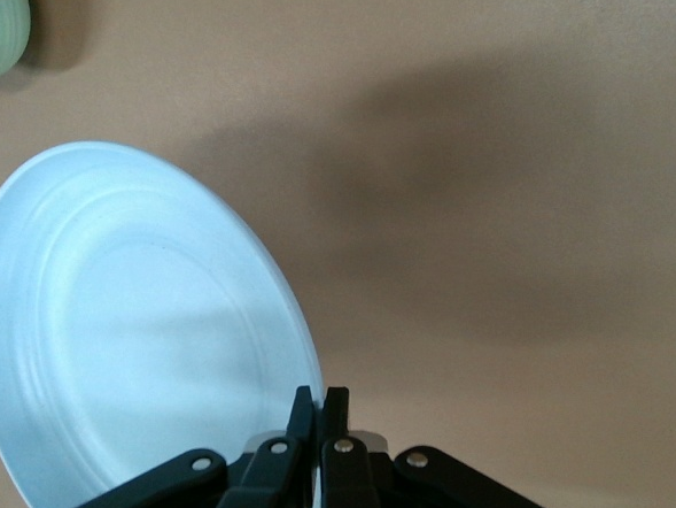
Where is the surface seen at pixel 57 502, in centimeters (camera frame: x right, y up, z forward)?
(-12.9, -11.5, 20.9)

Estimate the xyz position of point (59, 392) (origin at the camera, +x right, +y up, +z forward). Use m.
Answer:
(-0.138, -0.069, 0.224)

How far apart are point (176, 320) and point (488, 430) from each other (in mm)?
295

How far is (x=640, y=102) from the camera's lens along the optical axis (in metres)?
0.24

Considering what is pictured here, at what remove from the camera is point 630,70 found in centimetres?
23.8

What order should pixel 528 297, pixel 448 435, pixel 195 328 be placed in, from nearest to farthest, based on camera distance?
pixel 195 328, pixel 528 297, pixel 448 435

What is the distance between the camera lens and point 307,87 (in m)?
0.31

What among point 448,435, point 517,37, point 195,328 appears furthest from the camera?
point 448,435

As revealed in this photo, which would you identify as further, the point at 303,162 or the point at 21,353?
the point at 303,162

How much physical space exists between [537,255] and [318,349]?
0.671 feet

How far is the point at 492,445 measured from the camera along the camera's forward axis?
1.259ft

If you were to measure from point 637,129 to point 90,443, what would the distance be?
340 mm

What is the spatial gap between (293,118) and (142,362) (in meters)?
0.19

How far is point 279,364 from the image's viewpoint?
0.597 ft

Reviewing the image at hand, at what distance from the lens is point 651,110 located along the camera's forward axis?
0.796ft

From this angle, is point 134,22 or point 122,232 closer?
point 122,232

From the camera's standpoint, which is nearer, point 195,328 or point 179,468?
point 179,468

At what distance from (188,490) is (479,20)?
27.0cm

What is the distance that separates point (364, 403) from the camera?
0.41m

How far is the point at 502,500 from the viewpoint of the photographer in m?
0.09

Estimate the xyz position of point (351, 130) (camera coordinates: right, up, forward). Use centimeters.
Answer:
(1.0, 8.6, 30.8)

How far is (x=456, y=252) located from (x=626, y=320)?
4.84 inches

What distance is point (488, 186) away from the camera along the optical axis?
29.2 centimetres
